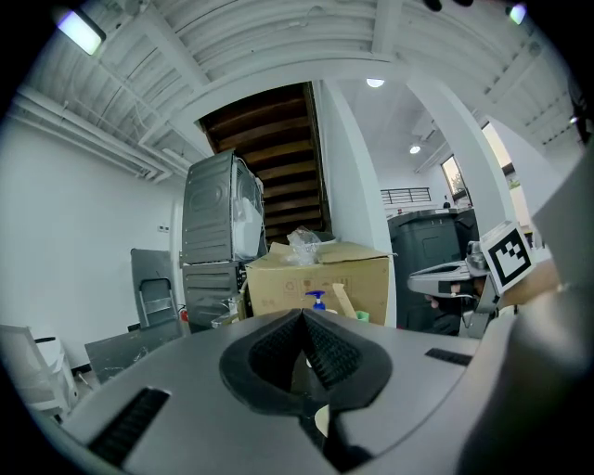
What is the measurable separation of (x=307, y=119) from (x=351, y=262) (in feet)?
5.62

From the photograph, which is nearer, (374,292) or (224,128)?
(374,292)

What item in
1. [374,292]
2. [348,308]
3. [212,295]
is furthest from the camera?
[212,295]

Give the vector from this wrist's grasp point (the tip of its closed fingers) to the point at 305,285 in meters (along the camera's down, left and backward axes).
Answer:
(0.103, -0.017, -0.351)

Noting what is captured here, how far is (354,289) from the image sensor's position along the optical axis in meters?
0.44

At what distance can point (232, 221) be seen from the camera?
87.8 cm

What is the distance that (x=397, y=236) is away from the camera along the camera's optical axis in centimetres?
80.6

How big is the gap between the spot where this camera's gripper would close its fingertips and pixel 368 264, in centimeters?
38.9

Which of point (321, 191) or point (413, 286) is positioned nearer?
point (413, 286)

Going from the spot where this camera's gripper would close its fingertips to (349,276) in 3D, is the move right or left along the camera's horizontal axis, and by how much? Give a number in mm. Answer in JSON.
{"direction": "right", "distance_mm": 160}

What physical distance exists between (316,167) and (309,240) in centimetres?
142.7

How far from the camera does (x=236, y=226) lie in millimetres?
906

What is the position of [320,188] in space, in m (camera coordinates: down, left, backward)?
(-0.709, -0.313, -1.892)

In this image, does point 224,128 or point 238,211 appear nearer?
point 238,211

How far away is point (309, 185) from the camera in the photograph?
1954 millimetres

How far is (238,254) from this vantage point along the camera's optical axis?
883mm

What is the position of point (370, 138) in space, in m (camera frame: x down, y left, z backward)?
(-2.541, -1.824, -2.860)

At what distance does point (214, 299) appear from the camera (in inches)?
32.24

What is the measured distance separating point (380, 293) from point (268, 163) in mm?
1915

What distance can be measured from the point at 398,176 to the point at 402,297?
16.707ft

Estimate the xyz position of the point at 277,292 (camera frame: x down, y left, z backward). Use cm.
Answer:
(19.3, 7.7, -48.2)

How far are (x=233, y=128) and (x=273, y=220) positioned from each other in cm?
152.6

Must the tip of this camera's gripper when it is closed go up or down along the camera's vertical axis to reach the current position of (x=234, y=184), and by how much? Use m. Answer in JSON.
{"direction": "up", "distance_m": 0.454}

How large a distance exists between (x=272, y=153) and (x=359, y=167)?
1.31 metres

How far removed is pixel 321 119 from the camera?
1.38m

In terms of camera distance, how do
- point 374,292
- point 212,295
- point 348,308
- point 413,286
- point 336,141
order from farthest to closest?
point 336,141, point 212,295, point 374,292, point 348,308, point 413,286

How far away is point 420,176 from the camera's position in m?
3.92
